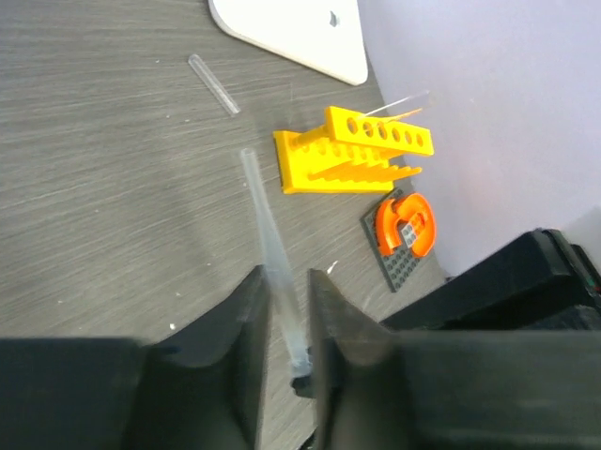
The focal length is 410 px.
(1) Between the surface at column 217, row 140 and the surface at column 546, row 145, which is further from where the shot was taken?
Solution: the surface at column 546, row 145
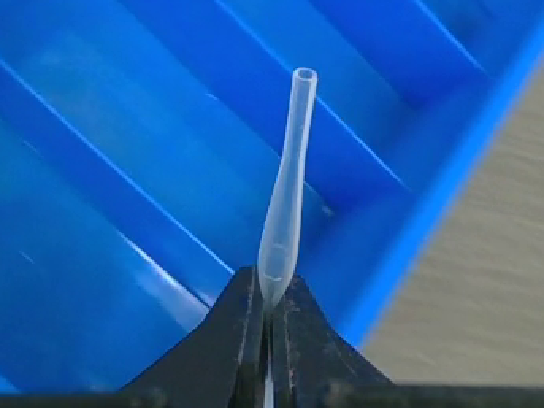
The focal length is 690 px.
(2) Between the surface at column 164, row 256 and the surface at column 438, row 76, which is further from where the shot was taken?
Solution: the surface at column 438, row 76
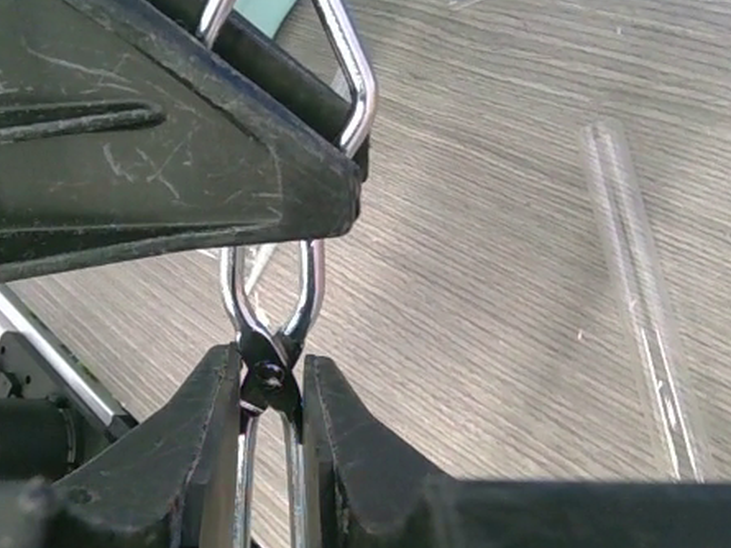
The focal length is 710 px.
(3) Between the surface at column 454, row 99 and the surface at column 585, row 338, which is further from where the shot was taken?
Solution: the surface at column 454, row 99
